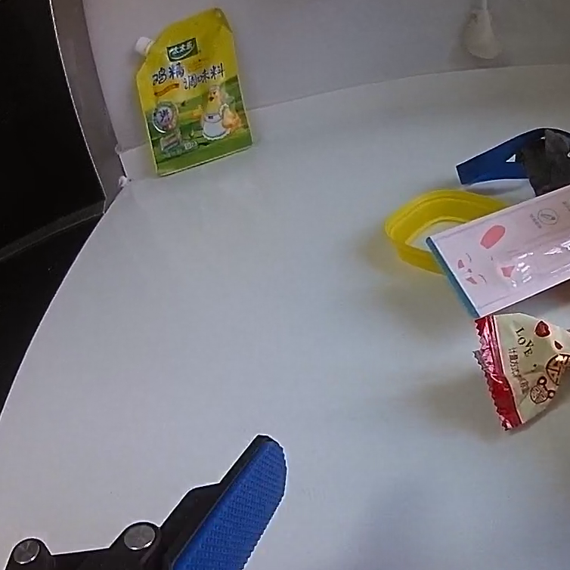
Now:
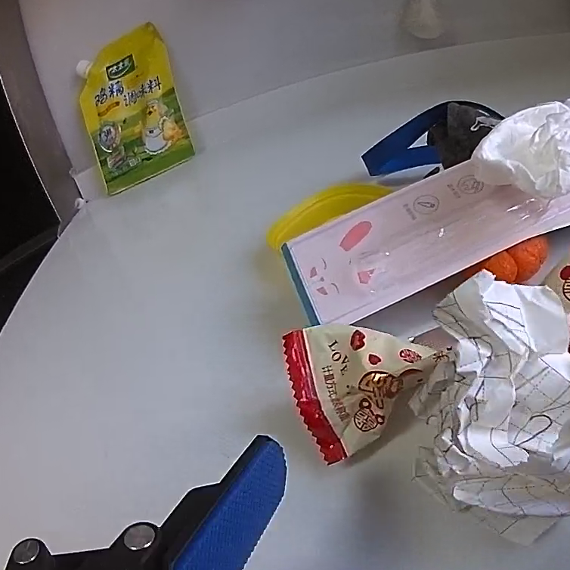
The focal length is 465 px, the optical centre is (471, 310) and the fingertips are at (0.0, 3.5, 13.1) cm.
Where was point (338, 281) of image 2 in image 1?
[484, 273]
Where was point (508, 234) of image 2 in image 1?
out of view
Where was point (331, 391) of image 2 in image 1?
[514, 369]
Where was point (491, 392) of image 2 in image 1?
out of view
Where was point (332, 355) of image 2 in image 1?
[517, 339]
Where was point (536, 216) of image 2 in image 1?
out of view
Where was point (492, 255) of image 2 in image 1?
out of view
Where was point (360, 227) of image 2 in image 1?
[495, 230]
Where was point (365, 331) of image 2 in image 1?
[547, 322]
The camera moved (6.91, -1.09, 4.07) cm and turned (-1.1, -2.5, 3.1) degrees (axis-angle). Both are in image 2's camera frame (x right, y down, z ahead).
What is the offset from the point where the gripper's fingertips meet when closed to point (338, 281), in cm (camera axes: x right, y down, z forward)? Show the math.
In image 1: (484, 273)
Lens distortion: small
Without the rotation = (484, 273) rotated by (1.1, 2.5, -3.1) degrees = (502, 263)
Disparity in x = 502 − 338 = 164 px
Pixels from centre = 502 − 471 = 31 px
Depth = (focal length × move right − pixels from centre × move ahead) / disparity = (465 × 6.91 − 31 × 4.07) / 164 = (3213.15 − 126.17) / 164 = 3086.98 / 164 = 18.8 cm
Right of the camera ≈ -5.6 cm
Down from the camera ≈ -1.2 cm
Offset = (right, down, depth) − fingertips = (-5.6, -1.2, 18.8) − (0.0, 3.5, 13.1) = (-5.6, -4.7, 5.7) cm
If I closed now, would that point be between the fingertips? no
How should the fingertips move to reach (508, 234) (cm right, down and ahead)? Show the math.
In image 1: out of view, so can't triangulate
Depth ≈ 19.2 cm
Right of the camera = (x − centre x) × depth / focal length = (508 − 471) × 19.2 / 465 = 1.5 cm
Down from the camera = (y − centre y) × depth / focal length = (234 − 310) × 19.2 / 465 = -3.1 cm
Offset = (right, down, depth) − fingertips = (1.5, -3.1, 19.2) − (0.0, 3.5, 13.1) = (1.5, -6.6, 6.1) cm
If I closed now, would that point be between the fingertips? no
